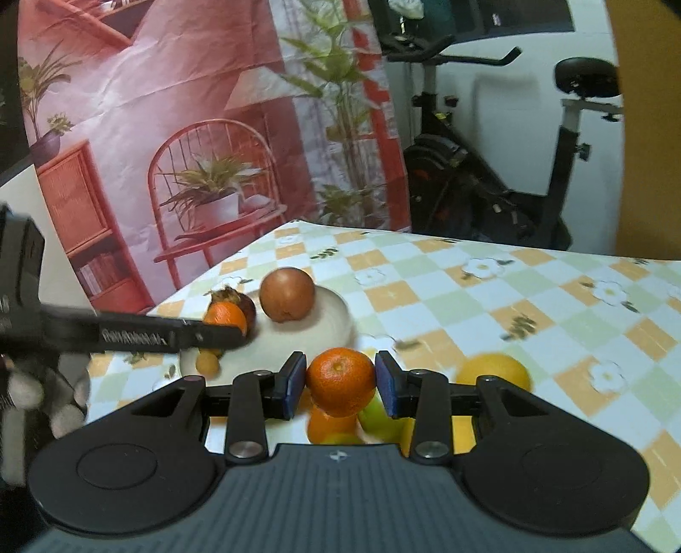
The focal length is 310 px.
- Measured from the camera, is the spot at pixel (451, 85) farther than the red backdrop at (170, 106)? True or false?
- True
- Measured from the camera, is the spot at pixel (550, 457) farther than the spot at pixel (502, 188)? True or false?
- False
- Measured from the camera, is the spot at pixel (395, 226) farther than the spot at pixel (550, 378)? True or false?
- True
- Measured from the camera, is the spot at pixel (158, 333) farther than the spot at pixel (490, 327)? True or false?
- False
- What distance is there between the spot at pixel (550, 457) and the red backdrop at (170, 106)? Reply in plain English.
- roughly 1040 millimetres
